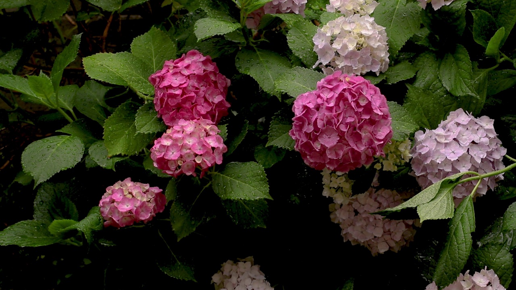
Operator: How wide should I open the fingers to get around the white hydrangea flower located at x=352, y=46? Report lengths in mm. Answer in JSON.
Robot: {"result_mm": 128}
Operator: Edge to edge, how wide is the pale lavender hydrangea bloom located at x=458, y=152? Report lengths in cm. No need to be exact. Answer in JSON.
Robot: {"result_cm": 16}
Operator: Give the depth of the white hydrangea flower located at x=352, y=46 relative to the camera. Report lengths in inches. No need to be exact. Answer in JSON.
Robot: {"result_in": 48}
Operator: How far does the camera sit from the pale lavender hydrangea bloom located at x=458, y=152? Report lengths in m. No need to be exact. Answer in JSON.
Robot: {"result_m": 1.18}
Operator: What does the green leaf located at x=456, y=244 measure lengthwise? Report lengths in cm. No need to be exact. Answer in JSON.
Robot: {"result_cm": 15}
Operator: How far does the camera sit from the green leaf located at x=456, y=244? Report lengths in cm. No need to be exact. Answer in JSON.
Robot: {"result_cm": 113}
